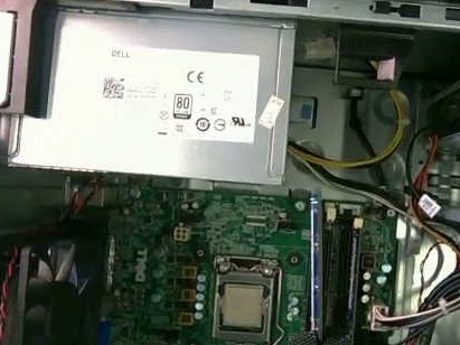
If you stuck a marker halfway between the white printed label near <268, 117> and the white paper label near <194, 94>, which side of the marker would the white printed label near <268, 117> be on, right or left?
right
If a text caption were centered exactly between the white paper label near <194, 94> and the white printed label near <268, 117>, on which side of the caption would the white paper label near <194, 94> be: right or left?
left
